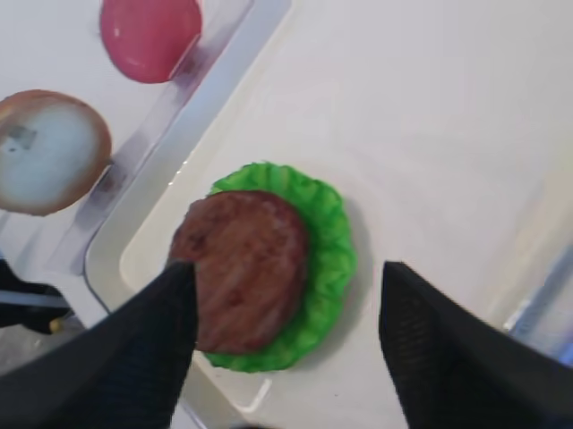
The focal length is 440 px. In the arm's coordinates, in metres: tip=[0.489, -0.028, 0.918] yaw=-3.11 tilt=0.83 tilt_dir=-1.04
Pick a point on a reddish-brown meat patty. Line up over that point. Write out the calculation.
Reddish-brown meat patty: at (245, 239)
Spot straight below the gripper: (400, 318)
Gap right in the picture ≈ -0.065 m
Gap up in the picture ≈ 0.039 m
Picture right, in the arm's axes = (cos(yaw), sin(yaw)) = (cos(-3.11), sin(-3.11)) = (-1.000, -0.032)
Picture up, in the arm's axes = (-sin(yaw), cos(yaw)) = (0.032, -1.000)
Move = gap right · picture right + gap up · picture up = -0.065 · (-1.000, -0.032) + 0.039 · (0.032, -1.000) = (0.066, -0.037) m
Target = tip + move = (0.489, -0.028) + (0.066, -0.037) = (0.555, -0.065) m
Length of the move = √(0.066² + (-0.037)²) = 0.076 m
Lined up before moving (within 0.02 m)? 0.076 ≥ 0.02, so no
